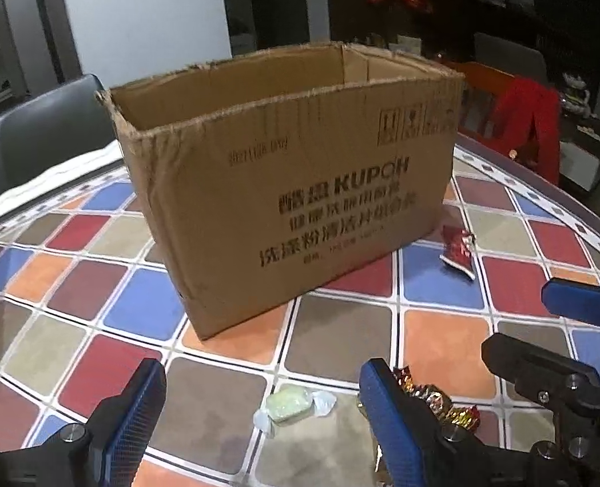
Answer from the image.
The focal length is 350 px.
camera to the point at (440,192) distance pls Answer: 28.1cm
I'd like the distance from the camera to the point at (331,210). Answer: 22.2cm
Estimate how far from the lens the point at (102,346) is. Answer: 22.7cm
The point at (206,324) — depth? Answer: 22.1cm
